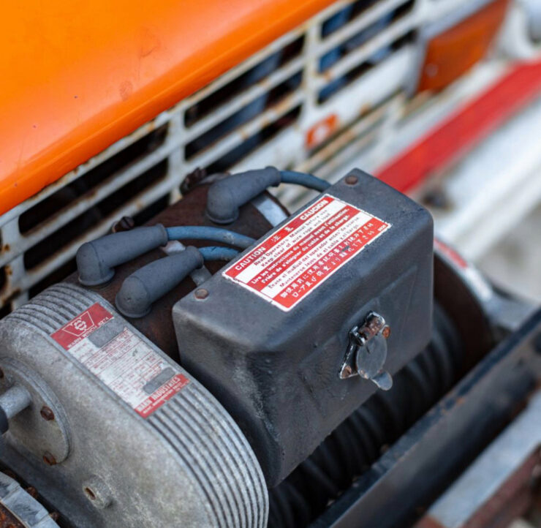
[request] From the image, estimate how long the red bordered data plate at pixel <305, 251> really is. Answer in millimetres. No need to be exact. Format: JSON
[reply] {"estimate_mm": 103}
[request] Please report the distance between the lens and the red bordered data plate at pixel <305, 251>. Answer in millimetres. No need to be exact. Format: JSON
[reply] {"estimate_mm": 988}
